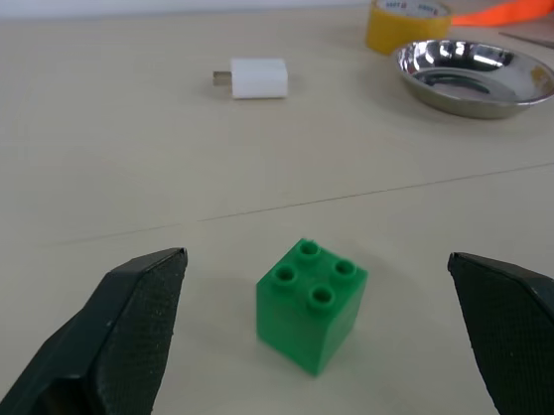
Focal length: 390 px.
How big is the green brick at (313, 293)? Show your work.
True size ≈ 4.9 cm
Edge pixels: (275, 349), (339, 256)
Size in the image = sqrt((339 - 275)^2 + (349 - 256)^2) = 113 px
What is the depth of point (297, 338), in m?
0.156
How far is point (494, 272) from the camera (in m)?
0.083
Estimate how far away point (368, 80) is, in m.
0.385
